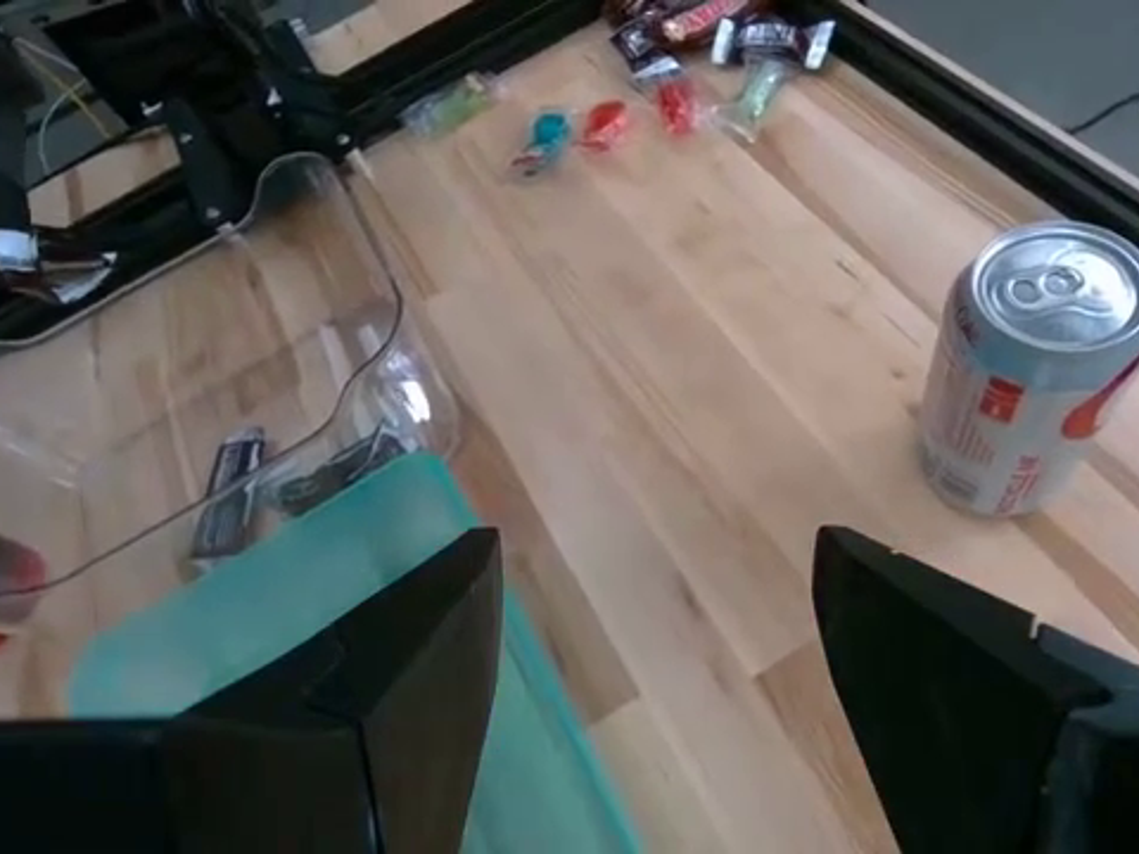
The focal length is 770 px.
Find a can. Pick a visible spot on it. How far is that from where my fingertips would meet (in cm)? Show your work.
Where the fingertips would meet: at (672, 558), depth ≈ 10.9 cm
Can: at (1052, 304), depth ≈ 24.8 cm
Forward = object depth − fingertip depth = 24.8 − 10.9 = 13.9 cm
Right of the fingertips ≈ 13.7 cm
Down from the fingertips ≈ -5.8 cm
Straight-line distance = √(forward² + right² + down²) = √(13.9² + 13.7² + (-5.8)²) = 20.4 cm
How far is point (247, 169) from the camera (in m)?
0.553
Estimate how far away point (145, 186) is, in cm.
58.8
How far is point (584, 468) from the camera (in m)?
0.400
